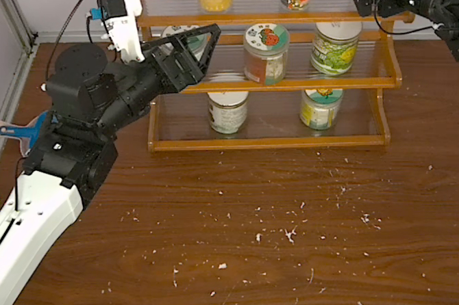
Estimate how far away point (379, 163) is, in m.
1.01
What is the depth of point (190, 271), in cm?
87.1
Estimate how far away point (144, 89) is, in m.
0.62
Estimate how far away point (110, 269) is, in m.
0.88
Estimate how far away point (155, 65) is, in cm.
61.7
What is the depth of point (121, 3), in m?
0.63
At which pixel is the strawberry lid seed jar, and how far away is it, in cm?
(266, 44), 88.8 cm
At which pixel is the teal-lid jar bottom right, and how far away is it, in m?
(319, 109), 0.997 m
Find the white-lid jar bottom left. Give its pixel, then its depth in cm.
(227, 109), 96.8 cm
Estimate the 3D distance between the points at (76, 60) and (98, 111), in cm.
6.3
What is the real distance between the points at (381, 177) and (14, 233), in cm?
71.9
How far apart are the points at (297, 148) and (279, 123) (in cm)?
7.2
